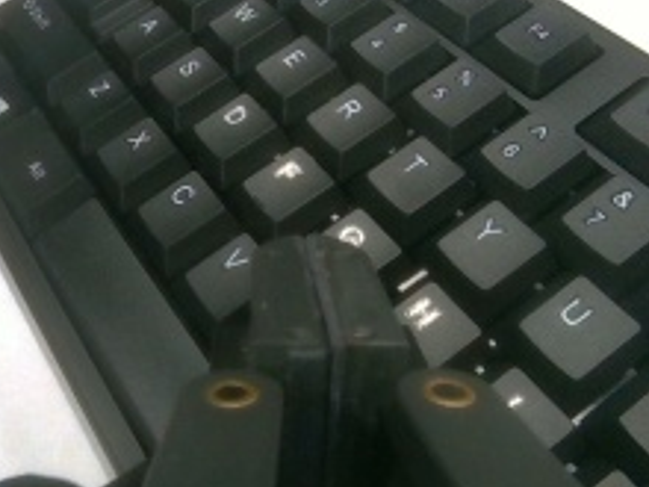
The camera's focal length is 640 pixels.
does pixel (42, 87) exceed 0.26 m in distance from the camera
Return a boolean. False
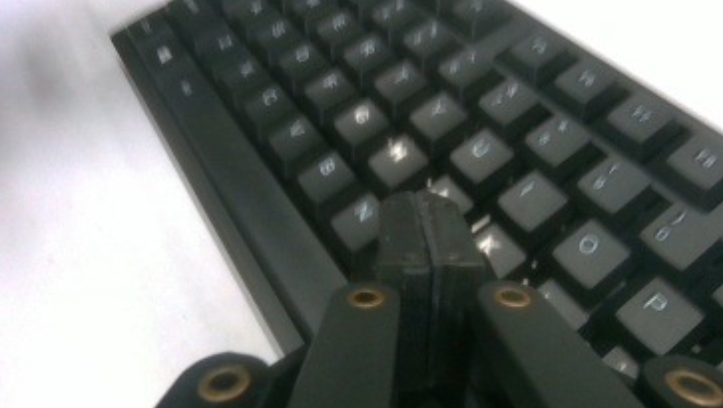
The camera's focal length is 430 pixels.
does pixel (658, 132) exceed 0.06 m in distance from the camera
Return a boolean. True
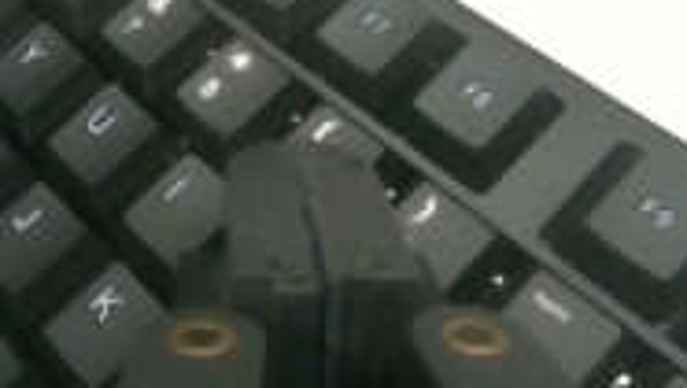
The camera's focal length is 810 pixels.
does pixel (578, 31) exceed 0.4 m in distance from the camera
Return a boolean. False
